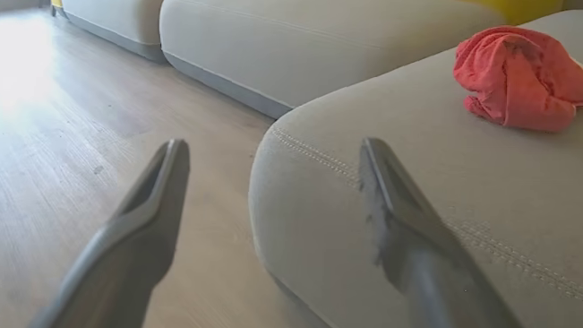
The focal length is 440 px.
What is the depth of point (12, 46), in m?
2.145
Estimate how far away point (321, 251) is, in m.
0.549
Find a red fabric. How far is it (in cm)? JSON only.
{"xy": [518, 71], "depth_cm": 48.9}
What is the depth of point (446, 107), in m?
0.562
